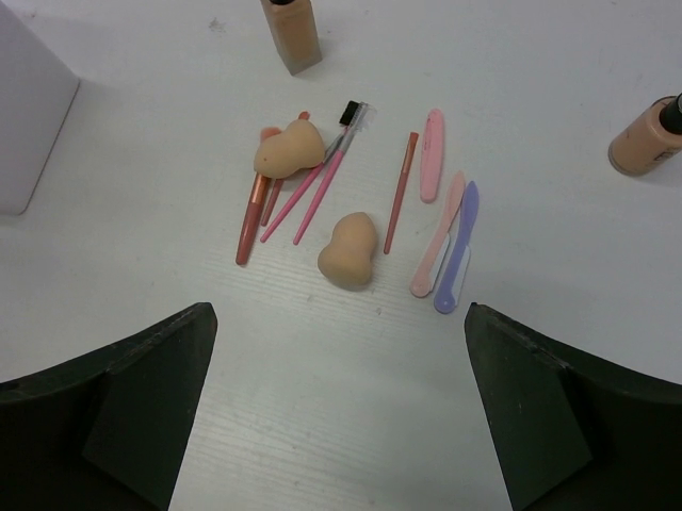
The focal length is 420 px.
Input: As seen from the camera, a string stretched from the gripper to the round tan bottle located at x=644, y=139 would run in which direction, right or left?
Output: right
Input: Exchanging the round tan bottle located at x=644, y=139 with the square tan bottle located at x=291, y=35, does the square tan bottle located at x=291, y=35 travel toward the image's right or left side?
Output: right
